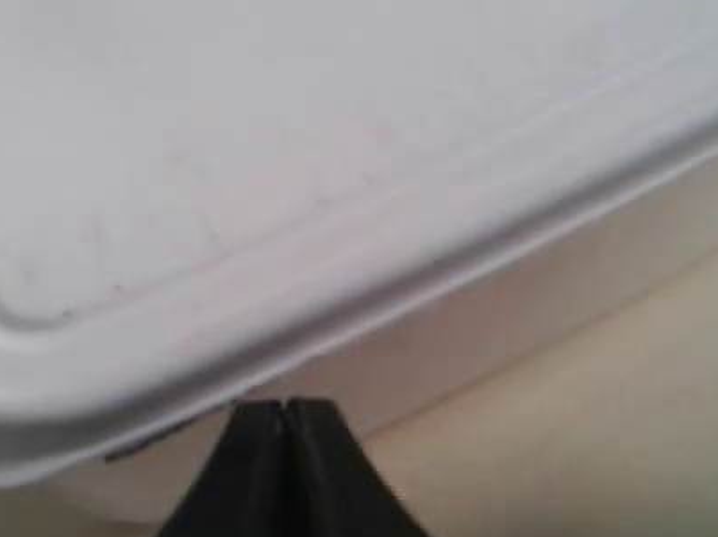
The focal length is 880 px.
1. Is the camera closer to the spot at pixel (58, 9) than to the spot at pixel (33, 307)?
No.
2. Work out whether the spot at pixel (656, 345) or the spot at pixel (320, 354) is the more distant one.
The spot at pixel (656, 345).
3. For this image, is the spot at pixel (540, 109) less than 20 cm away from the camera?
Yes.
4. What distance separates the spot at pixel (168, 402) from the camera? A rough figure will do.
About 10 cm.
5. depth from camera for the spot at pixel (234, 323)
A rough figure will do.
About 10 cm.
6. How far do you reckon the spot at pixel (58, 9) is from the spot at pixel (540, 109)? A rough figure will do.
About 8 cm.
